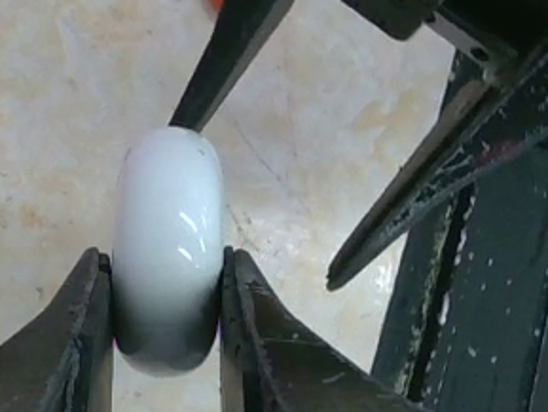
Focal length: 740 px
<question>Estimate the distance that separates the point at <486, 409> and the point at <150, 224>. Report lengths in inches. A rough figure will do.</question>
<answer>~14in</answer>
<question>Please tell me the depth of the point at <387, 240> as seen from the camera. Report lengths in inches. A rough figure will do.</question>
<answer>~8in</answer>
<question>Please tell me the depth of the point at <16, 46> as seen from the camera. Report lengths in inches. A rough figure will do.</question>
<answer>~16in</answer>
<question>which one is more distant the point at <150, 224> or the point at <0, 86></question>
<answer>the point at <0, 86></answer>
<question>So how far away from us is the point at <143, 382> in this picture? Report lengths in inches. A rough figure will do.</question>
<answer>~15in</answer>
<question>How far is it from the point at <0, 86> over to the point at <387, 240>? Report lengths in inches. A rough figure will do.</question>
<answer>~11in</answer>
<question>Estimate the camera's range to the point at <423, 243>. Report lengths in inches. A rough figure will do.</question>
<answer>~18in</answer>
